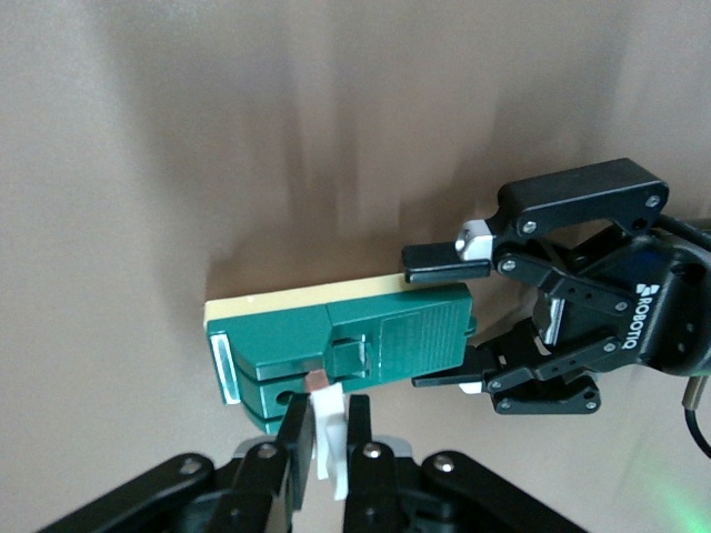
Check whether the spot at pixel [604, 313] lies at a greater depth than the spot at pixel [513, 220]. Return a boolean.
Answer:
True
Is the spot at pixel [407, 400] nearer to the point the photo was taken from than the point near [346, 339]? Return a boolean.
Answer:
False
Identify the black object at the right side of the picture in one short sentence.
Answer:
It is a robotic gripper.
For this image, determine the depth of the spot at pixel [404, 462]. Give it in cm. Number only.
Answer:
12.0
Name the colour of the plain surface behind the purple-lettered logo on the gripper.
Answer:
The surface is black, but the lettering is white, not purple.
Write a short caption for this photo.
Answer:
Two robot grippers at work
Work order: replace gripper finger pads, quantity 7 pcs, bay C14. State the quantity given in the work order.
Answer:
7 pcs
Is the spot at pixel [649, 283] more than 8 centimeters from where the picture was taken? Return a boolean.
Answer:
True
